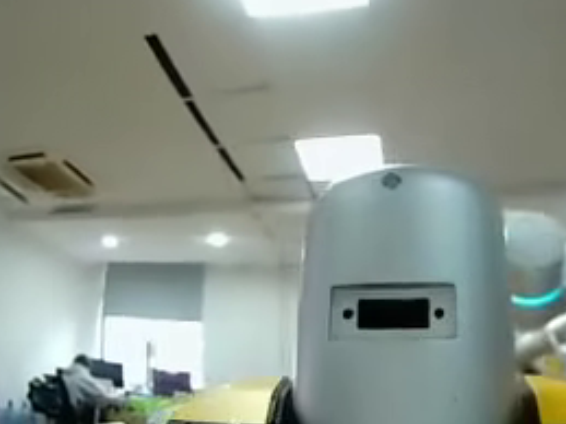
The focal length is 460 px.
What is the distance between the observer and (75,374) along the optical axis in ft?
14.466

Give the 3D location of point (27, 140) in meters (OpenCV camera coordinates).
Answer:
(-2.135, -0.514, 3.347)

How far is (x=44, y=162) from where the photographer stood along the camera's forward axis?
365.4 centimetres

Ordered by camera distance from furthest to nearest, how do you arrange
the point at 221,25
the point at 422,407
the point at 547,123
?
the point at 547,123, the point at 221,25, the point at 422,407

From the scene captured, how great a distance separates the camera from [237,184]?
3967 mm

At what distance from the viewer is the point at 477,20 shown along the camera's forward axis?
2063mm

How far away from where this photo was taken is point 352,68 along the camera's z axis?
2525 mm

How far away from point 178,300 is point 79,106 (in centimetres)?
307.5

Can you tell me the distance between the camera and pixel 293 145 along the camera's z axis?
3318 mm

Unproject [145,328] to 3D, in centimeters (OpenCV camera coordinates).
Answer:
(-175.9, 142.1, 546.3)

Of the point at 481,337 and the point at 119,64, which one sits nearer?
the point at 481,337

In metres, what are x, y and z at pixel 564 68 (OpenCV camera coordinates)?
(1.626, -0.854, 2.265)

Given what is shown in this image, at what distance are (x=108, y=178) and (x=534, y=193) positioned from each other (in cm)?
382.2

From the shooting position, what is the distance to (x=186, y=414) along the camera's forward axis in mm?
89

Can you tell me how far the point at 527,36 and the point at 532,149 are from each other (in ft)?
4.159

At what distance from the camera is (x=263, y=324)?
5022 mm

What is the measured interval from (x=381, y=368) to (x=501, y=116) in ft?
10.338

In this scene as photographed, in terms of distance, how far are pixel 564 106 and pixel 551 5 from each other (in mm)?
969

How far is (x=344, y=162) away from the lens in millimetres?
3460

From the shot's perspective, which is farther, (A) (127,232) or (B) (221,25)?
(A) (127,232)

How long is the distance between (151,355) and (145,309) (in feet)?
1.878

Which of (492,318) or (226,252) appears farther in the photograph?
(226,252)

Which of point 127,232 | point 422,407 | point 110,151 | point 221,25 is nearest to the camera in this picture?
point 422,407
